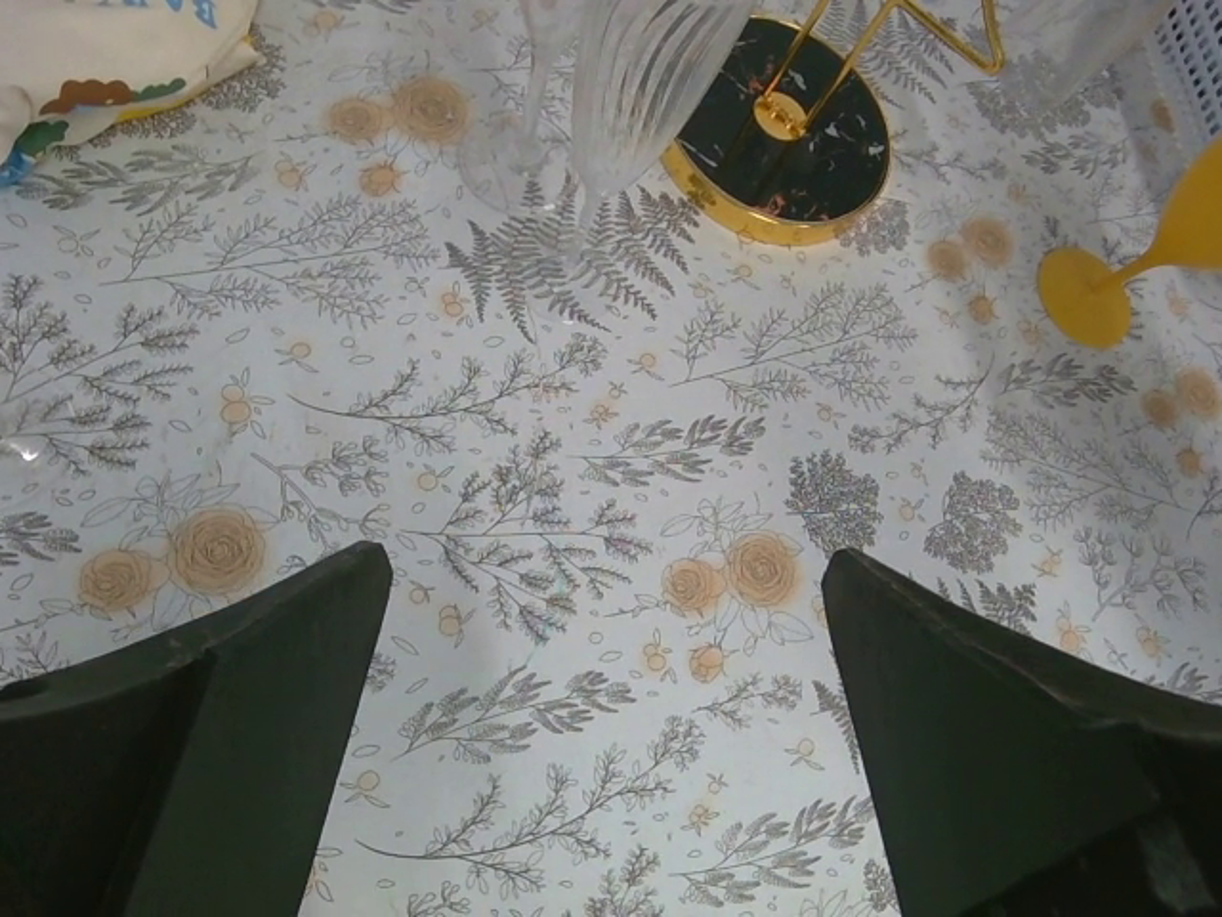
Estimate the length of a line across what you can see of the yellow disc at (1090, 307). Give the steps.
Real span ≈ 7.6 cm
Opposite edges: (1052, 253), (1117, 345)
Span in pixels = √((1117 - 1052)² + (345 - 253)²) = 113 px
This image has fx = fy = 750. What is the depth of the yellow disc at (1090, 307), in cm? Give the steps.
Distance from the camera = focal length · real span / span in pixels = 750 · 7.6 / 113 = 50.4 cm
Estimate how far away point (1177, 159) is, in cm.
56.7
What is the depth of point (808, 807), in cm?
36.0
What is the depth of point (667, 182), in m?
0.442
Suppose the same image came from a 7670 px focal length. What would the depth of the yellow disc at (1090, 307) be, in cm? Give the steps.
Distance from the camera = focal length · real span / span in pixels = 7670 · 7.6 / 113 = 515.9 cm
